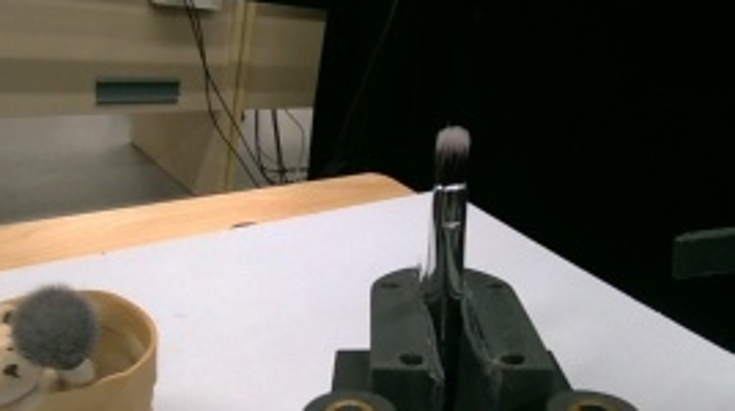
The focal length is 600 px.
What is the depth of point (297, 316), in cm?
42.1
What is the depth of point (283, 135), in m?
1.999
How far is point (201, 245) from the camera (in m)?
0.471
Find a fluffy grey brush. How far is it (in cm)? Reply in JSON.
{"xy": [53, 316], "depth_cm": 17.0}
